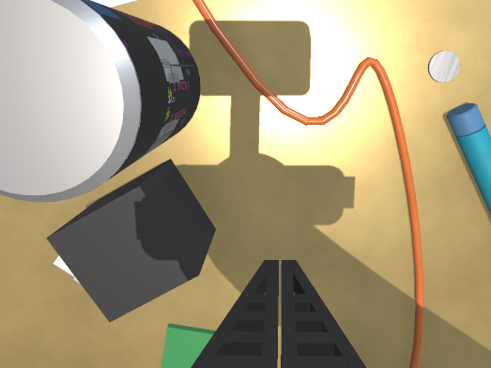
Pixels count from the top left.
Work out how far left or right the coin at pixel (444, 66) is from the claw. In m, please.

0.100 right

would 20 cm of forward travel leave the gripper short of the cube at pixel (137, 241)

no

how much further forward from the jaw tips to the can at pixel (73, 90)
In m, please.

0.013

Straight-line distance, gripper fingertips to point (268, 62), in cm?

14.0

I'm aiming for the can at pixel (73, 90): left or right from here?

left

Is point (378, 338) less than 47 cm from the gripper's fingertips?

yes

